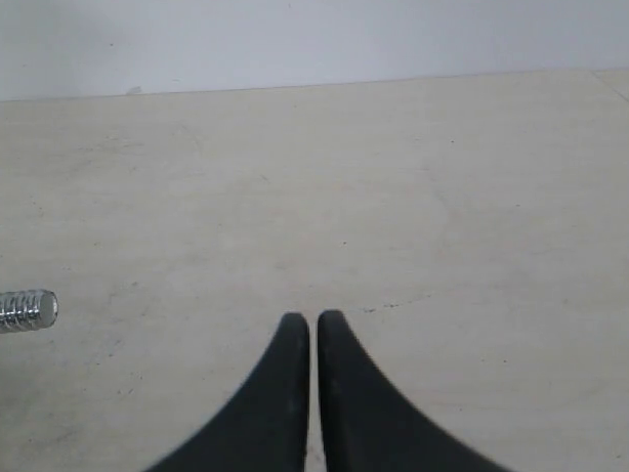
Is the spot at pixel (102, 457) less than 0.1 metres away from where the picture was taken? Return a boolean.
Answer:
false
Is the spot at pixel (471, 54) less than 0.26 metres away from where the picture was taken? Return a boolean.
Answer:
false
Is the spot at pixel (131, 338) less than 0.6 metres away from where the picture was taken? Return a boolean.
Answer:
true
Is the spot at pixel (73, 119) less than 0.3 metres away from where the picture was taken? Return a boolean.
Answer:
false
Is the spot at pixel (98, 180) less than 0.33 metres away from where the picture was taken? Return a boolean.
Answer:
false
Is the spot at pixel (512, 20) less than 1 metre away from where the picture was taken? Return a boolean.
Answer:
true
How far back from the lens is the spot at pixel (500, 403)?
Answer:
0.293 metres
